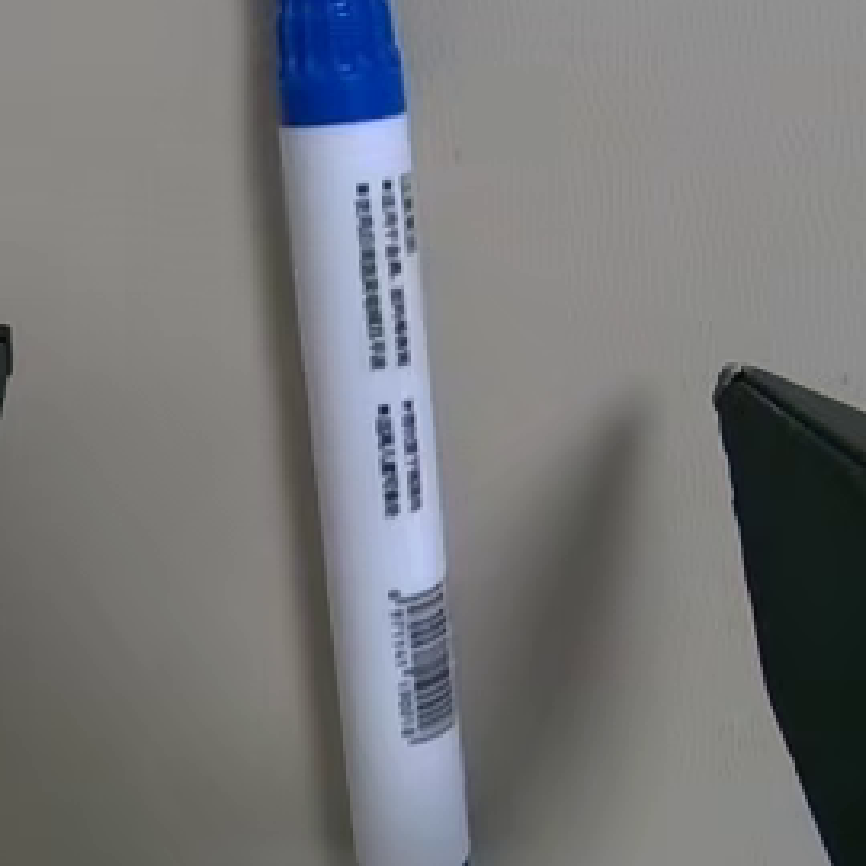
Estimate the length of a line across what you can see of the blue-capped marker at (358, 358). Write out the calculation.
Actual size ~ 1.4 cm
Opposite edges: (302, 363), (427, 352)
Apparent size = sqrt((427 - 302)**2 + (363 - 352)**2) = 125 px
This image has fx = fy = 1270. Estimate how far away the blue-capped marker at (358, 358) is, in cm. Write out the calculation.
Distance = focal length * actual size / apparent size = 1270 * 1.4 / 125 = 14.2 cm
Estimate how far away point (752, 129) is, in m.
0.14
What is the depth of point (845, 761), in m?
0.10
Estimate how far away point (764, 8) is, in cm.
13.8
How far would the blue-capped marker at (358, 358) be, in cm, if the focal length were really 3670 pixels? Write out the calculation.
Distance = focal length * actual size / apparent size = 3670 * 1.4 / 125 = 41.1 cm
